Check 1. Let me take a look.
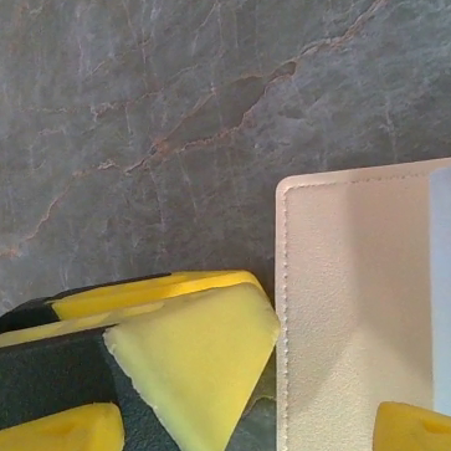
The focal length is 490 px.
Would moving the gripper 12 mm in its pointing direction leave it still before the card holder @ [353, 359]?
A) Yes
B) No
A
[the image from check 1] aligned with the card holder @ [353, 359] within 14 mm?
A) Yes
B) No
B
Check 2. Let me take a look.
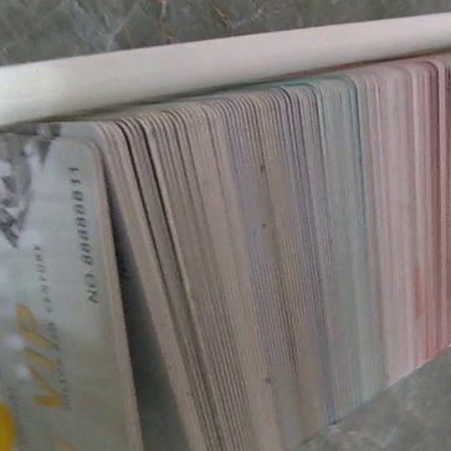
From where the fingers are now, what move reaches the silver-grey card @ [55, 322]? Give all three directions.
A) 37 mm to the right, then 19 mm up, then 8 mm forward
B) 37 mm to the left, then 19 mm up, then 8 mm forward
B
